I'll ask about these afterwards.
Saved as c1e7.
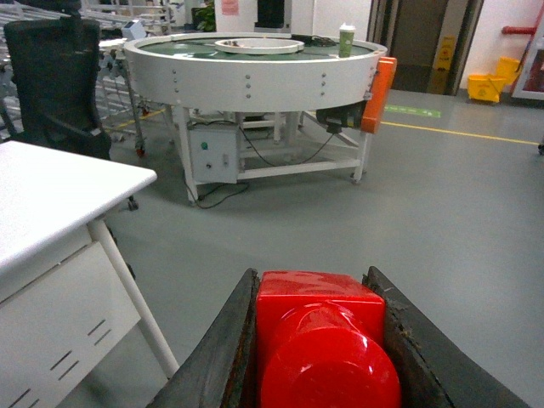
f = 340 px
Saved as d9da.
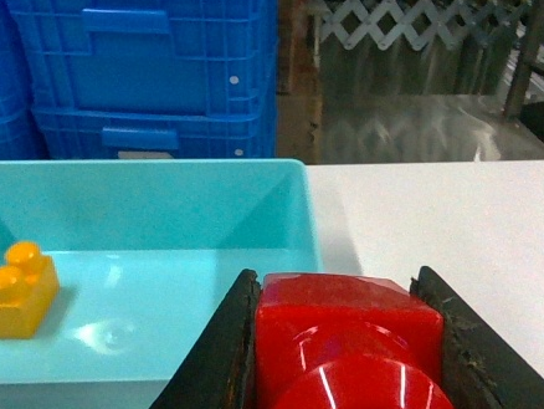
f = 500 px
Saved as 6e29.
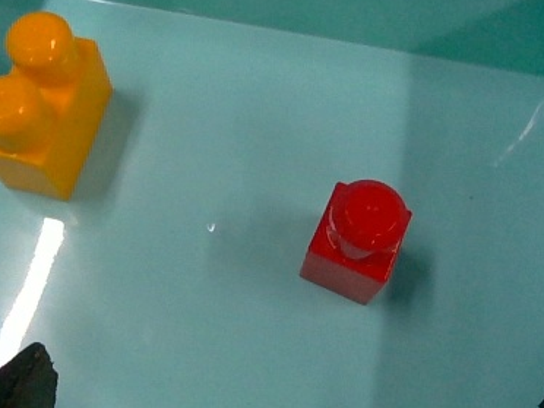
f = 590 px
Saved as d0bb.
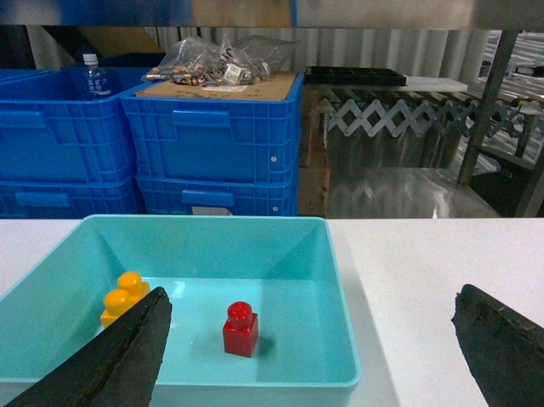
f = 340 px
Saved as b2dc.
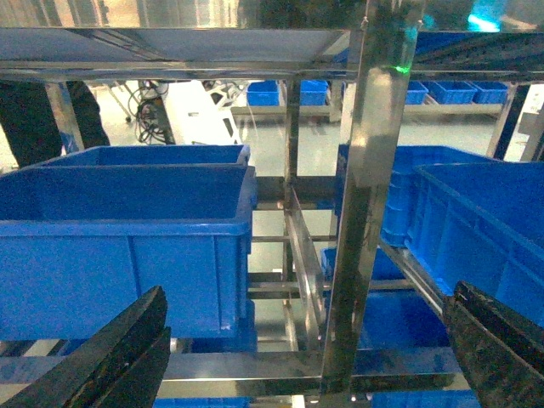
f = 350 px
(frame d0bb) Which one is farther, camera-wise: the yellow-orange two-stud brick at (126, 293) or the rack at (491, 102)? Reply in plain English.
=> Looking at the yellow-orange two-stud brick at (126, 293) and the rack at (491, 102), the one further back is the rack.
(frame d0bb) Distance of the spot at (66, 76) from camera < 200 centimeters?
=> Yep.
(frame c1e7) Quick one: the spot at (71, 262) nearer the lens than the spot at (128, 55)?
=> Yep.
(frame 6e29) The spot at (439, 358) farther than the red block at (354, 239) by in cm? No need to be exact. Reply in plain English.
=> The camera's distance to the spot at (439, 358) is greater than its distance to the red block at (354, 239) by 4 centimeters.
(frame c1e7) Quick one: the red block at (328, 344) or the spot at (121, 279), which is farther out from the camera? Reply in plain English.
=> As for the spot at (121, 279) and the red block at (328, 344), the farther away is the spot at (121, 279).
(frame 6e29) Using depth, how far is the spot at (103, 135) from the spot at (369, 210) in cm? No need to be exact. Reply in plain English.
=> From the spot at (103, 135) to the spot at (369, 210) it is 13 centimeters.
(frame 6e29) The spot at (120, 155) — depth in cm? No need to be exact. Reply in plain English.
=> In camera coordinates, the spot at (120, 155) has a depth of 26 centimeters.
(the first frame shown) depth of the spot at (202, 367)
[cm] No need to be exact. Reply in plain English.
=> Relative to the camera, the spot at (202, 367) sits at a depth of 6 centimeters.
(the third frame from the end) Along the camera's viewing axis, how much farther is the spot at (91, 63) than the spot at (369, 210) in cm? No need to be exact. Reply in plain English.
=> The spot at (91, 63) is more remote from the camera than the spot at (369, 210) by 4 centimeters.
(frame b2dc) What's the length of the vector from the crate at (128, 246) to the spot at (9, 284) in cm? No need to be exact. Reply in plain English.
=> The distance separating the crate at (128, 246) and the spot at (9, 284) is roughly 17 centimeters.
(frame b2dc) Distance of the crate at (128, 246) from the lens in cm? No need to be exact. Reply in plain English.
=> The range from the camera to the crate at (128, 246) is 40 centimeters.
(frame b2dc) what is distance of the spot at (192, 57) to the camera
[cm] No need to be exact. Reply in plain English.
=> The estimated depth of the spot at (192, 57) from the camera is 46 centimeters.
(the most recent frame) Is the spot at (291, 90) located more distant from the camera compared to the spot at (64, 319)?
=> Yep.
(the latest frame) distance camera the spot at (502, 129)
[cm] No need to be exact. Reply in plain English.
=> The distance from the camera to the spot at (502, 129) comes out to 102 centimeters.
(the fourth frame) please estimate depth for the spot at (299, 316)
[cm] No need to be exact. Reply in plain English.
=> Along the camera's viewing axis, the spot at (299, 316) is 42 centimeters out.
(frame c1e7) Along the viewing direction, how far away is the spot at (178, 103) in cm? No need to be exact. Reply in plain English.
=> The distance from the camera to the spot at (178, 103) is 176 centimeters.
